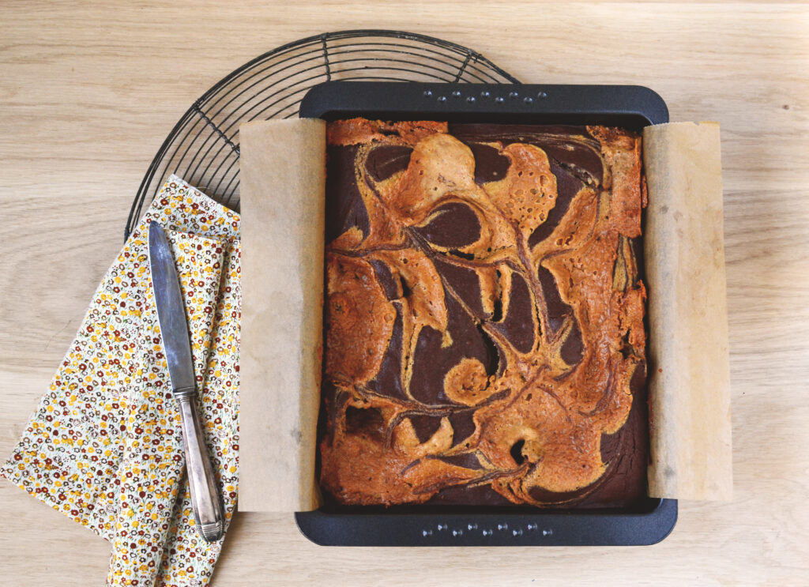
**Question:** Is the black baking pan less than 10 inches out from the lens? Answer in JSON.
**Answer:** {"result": false}

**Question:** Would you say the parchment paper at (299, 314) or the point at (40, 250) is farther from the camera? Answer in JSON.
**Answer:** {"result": "point at (40, 250)"}

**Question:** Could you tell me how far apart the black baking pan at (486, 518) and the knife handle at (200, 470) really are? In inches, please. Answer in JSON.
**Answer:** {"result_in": 8}

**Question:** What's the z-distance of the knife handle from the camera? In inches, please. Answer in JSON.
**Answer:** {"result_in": 22}

